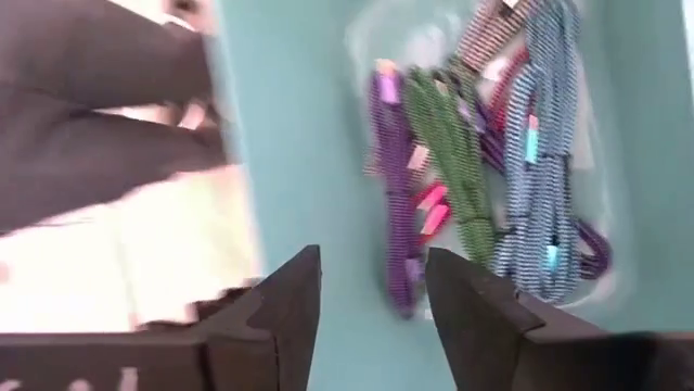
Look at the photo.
### How far into the scene is the point at x=555, y=175, counting from the camera?
(A) 0.101 m
(B) 0.050 m
(C) 0.025 m
(D) 0.201 m
(D)

### In this picture, how far from the camera is the teal bin at x=294, y=142?
(A) 0.299 m
(B) 0.209 m
(C) 0.146 m
(B)

### Range to the point at x=310, y=21?
(A) 0.372 m
(B) 0.231 m
(C) 0.144 m
(D) 0.598 m
(B)

### How far from the camera would you say the point at x=344, y=374 is?
(A) 0.327 m
(B) 0.189 m
(C) 0.109 m
(D) 0.565 m
(B)

### Where along the depth axis is the point at x=421, y=326, counting from the camera?
(A) 0.975 m
(B) 0.249 m
(C) 0.493 m
(B)

### Please tell me the depth of the point at x=398, y=63 as seen from the camera.
(A) 0.445 m
(B) 0.247 m
(B)

### What's the distance to the point at x=585, y=288 from the camera position?
(A) 0.432 m
(B) 0.303 m
(C) 0.213 m
(C)

